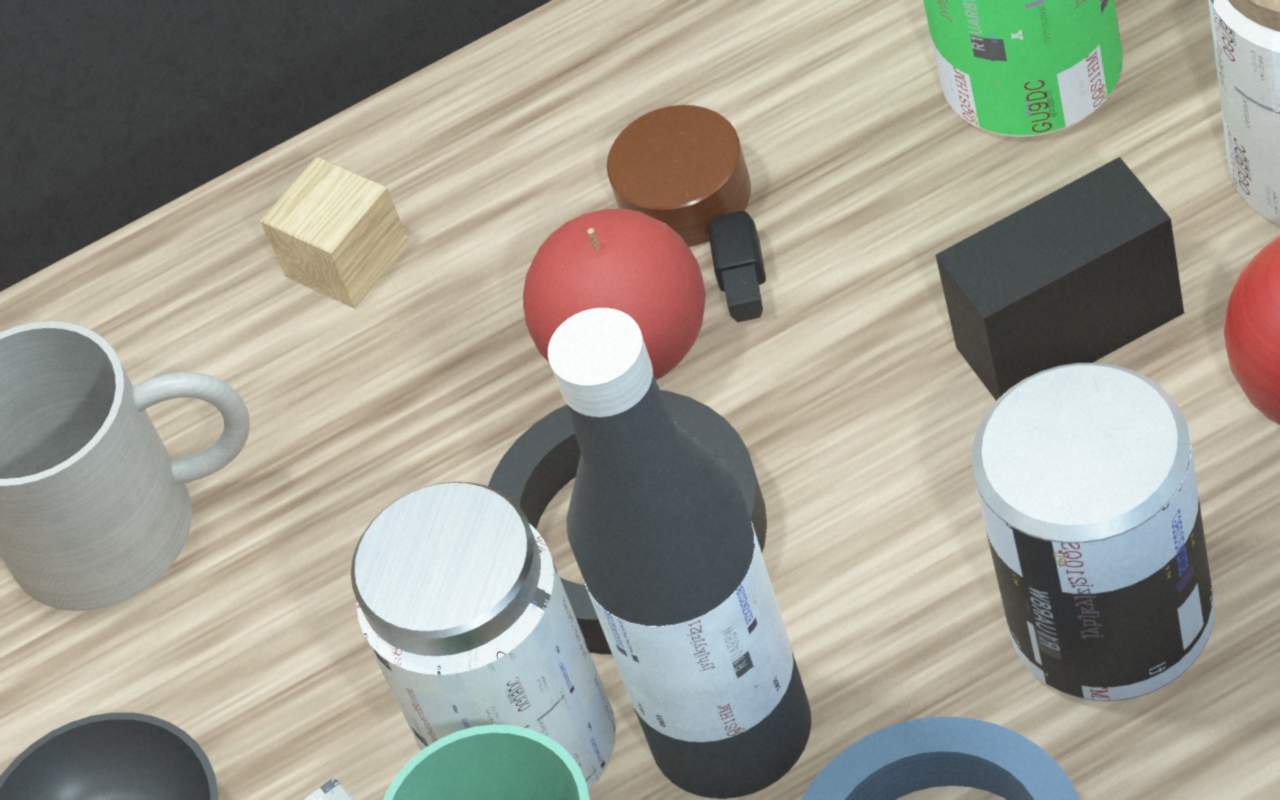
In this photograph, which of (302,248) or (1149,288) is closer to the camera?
(1149,288)

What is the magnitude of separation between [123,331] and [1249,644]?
48.6cm

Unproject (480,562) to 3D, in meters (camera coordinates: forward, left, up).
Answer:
(1.231, 0.054, -0.055)

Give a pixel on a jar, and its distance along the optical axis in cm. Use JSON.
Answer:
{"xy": [477, 623], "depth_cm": 121.8}

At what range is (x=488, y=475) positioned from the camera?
4.642 ft

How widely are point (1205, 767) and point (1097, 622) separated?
0.07 metres

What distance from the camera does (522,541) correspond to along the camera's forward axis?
4.043ft

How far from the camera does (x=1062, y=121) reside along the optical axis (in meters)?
1.45

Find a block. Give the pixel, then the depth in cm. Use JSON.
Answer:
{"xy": [1062, 279], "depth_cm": 134.3}

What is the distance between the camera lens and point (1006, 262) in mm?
1350

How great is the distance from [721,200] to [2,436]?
0.30 meters

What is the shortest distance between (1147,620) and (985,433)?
87 millimetres

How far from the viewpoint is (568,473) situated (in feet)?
4.60

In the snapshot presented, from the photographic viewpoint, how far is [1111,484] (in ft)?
4.00

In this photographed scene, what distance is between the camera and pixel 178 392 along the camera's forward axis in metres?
1.38

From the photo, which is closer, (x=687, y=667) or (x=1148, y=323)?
(x=687, y=667)

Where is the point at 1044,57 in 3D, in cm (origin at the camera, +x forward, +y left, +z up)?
(141.8, -15.7, 13.3)

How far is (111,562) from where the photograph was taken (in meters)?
1.40

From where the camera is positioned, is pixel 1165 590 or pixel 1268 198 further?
pixel 1268 198
